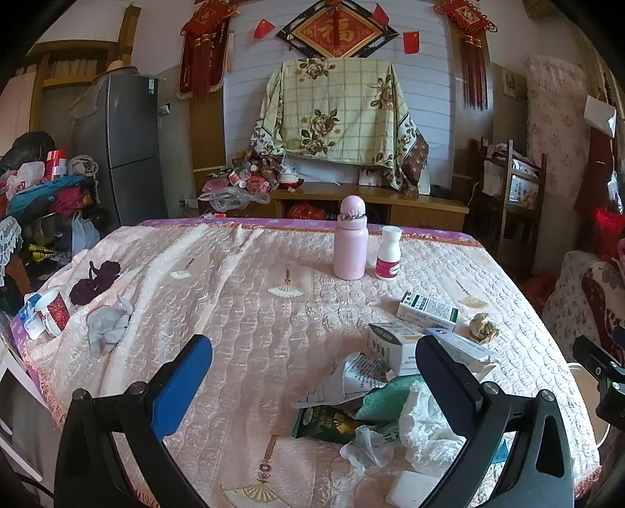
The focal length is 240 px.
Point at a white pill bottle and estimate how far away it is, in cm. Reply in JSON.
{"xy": [389, 254], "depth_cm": 46.5}
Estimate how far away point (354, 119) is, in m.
1.33
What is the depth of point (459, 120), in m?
1.27
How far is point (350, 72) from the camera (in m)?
1.17
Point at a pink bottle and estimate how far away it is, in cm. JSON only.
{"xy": [350, 244], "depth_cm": 45.5}
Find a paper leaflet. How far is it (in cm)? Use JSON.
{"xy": [343, 383], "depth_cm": 19.6}
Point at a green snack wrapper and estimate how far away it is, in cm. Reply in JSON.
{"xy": [324, 422], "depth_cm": 21.1}
